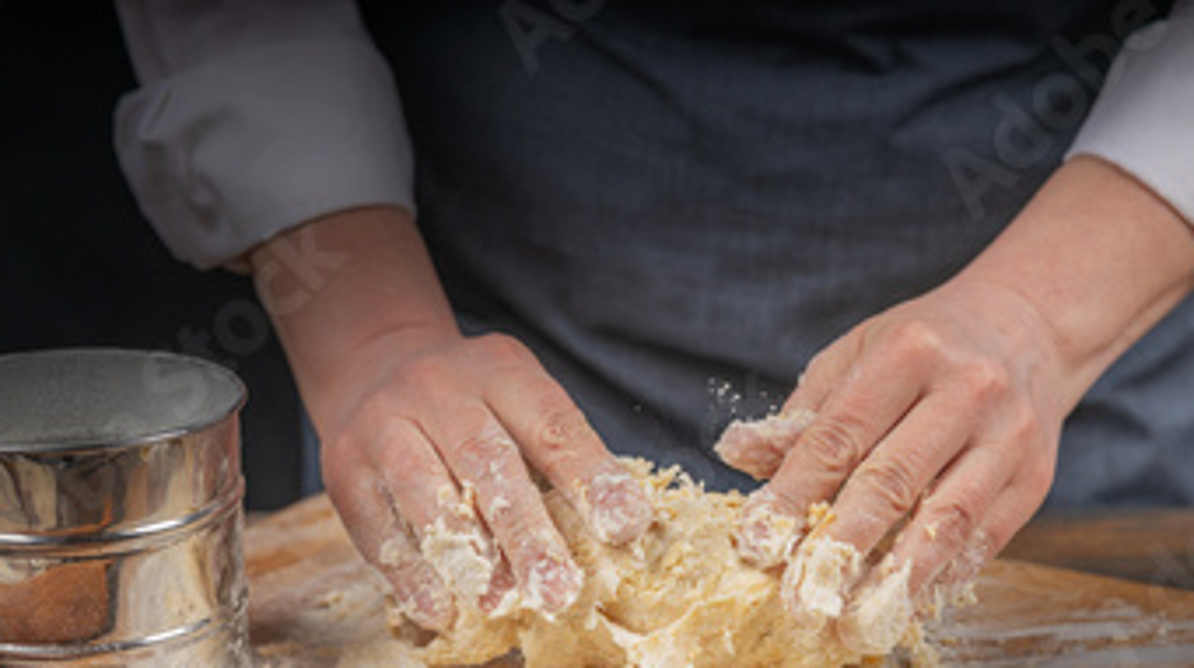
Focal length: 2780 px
sensor-to-shirt cuff seen at (264, 145) distance: 1.259 meters
